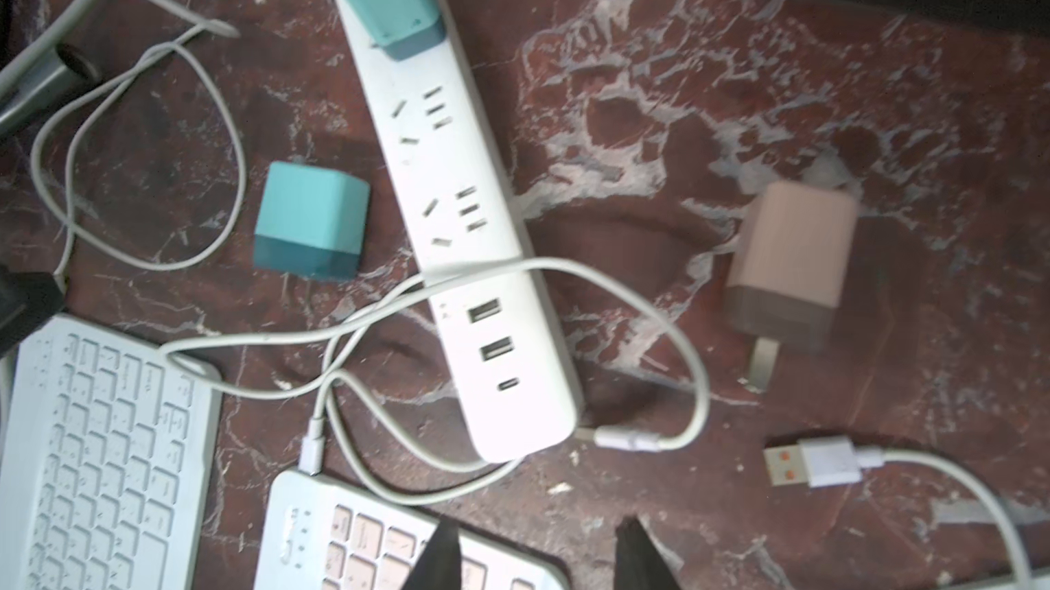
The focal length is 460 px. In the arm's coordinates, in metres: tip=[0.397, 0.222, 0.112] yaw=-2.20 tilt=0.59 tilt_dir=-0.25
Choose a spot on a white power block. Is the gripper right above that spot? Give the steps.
White power block: pixel (498, 325)
Spot straight below the gripper: (593, 432)
Error right in the image ~ -0.032 m
Error up in the image ~ 0.041 m
Image right, in the arm's axes = (cos(yaw), sin(yaw)) = (cos(-2.20), sin(-2.20)) = (-0.589, -0.808)
Image up, in the arm's axes = (-sin(yaw), cos(yaw)) = (0.808, -0.589)
Move = error right * image right + error up * image up = -0.032 * (-0.589, -0.808) + 0.041 * (0.808, -0.589) = (0.052, 0.002) m
Target = tip + move = (0.397, 0.222) + (0.052, 0.002) = (0.449, 0.224) m
Distance to move = sqrt(0.052**2 + 0.002**2) = 0.052 m
Lined up (within 0.02 m)? 0.052 >= 0.02, so no
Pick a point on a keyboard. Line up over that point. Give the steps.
Keyboard: pixel (114, 422)
Spot straight below the gripper: (593, 432)
Error right in the image ~ -0.265 m
Error up in the image ~ -0.013 m (measured parallel to the ground, though from here the point appears above the landing spot)
Image right, in the arm's axes = (cos(yaw), sin(yaw)) = (cos(-2.20), sin(-2.20)) = (-0.589, -0.808)
Image up, in the arm's axes = (-sin(yaw), cos(yaw)) = (0.808, -0.589)
Move = error right * image right + error up * image up = -0.265 * (-0.589, -0.808) + (-0.013) * (0.808, -0.589) = (0.146, 0.222) m
Target = tip + move = (0.397, 0.222) + (0.146, 0.222) = (0.543, 0.444) m
Distance to move = sqrt(0.146**2 + 0.222**2) = 0.266 m
Lined up already (within 0.02 m)? 0.266 >= 0.02, so no
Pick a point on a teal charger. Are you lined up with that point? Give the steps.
Teal charger: pixel (315, 202)
Spot straight below the gripper: (593, 432)
Error right in the image ~ -0.116 m
Error up in the image ~ 0.088 m
Image right, in the arm's axes = (cos(yaw), sin(yaw)) = (cos(-2.20), sin(-2.20)) = (-0.589, -0.808)
Image up, in the arm's axes = (-sin(yaw), cos(yaw)) = (0.808, -0.589)
Move = error right * image right + error up * image up = -0.116 * (-0.589, -0.808) + 0.088 * (0.808, -0.589) = (0.139, 0.042) m
Target = tip + move = (0.397, 0.222) + (0.139, 0.042) = (0.536, 0.264) m
Distance to move = sqrt(0.139**2 + 0.042**2) = 0.145 m
Lined up (within 0.02 m)? 0.145 >= 0.02, so no
